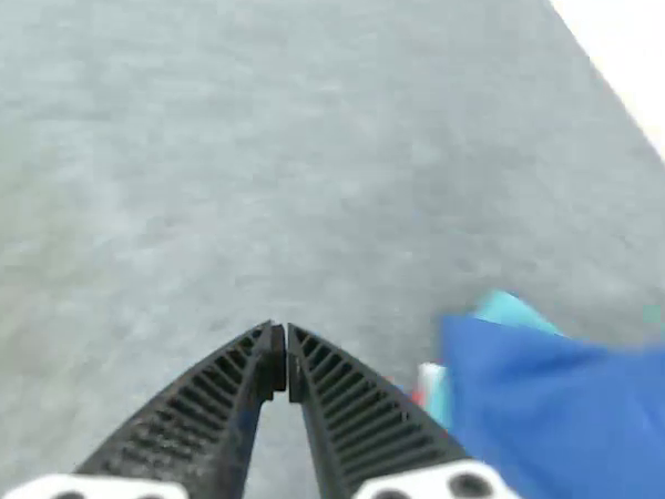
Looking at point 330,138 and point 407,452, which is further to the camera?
point 330,138

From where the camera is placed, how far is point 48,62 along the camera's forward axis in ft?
1.227

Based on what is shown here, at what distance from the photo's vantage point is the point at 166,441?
84mm

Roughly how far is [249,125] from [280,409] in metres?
0.199

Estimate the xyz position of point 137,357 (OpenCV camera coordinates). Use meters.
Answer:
(-0.129, 0.072, 0.331)

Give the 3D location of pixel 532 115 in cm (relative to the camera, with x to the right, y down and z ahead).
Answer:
(14.4, -9.7, 37.0)

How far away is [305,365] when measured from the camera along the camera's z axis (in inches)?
4.38

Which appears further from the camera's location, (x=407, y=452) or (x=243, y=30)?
(x=243, y=30)

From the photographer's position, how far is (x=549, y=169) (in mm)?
363

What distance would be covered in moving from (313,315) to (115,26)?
264mm

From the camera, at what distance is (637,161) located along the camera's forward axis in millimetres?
366

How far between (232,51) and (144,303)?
7.63 inches

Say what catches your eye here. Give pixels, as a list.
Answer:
- pale strip [634,52]
- teal cloth [511,312]
- blue shirt [568,419]

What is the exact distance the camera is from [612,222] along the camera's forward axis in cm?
35.8

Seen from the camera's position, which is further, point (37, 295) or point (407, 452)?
point (37, 295)

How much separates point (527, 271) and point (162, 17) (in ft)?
1.062

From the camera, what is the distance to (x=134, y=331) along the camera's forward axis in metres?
0.335

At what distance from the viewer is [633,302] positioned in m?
0.347
